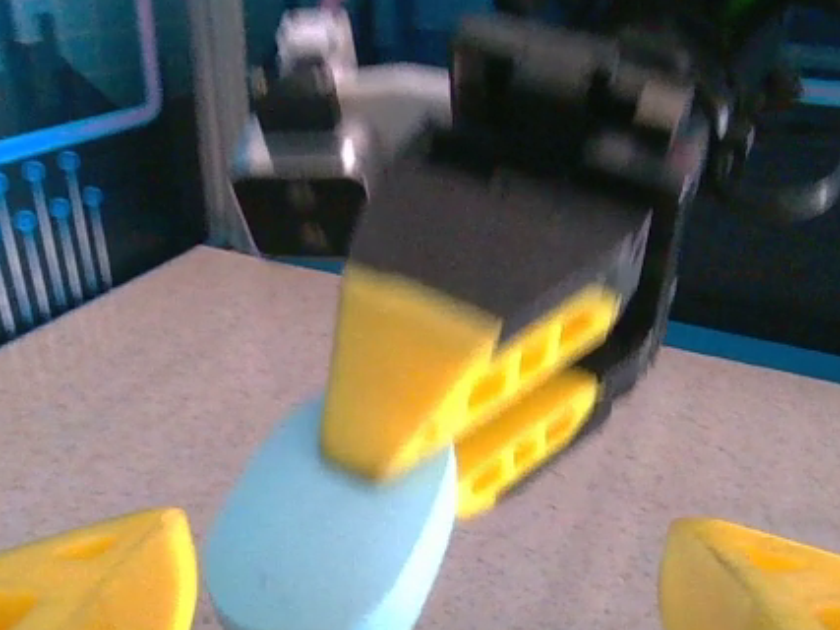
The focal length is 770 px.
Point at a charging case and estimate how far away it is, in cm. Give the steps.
Pixel: (327, 562)
Edge pixels: (221, 506), (429, 592)
Size in pixels = sqrt((429 - 221)^2 + (592 - 506)^2) = 225 px
Real size: about 4.1 cm
Distance from the camera = focal length * real size / size in pixels = 770 * 4.1 / 225 = 14.0 cm
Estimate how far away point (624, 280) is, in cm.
16.0
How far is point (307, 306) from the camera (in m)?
0.70
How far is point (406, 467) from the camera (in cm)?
14.5
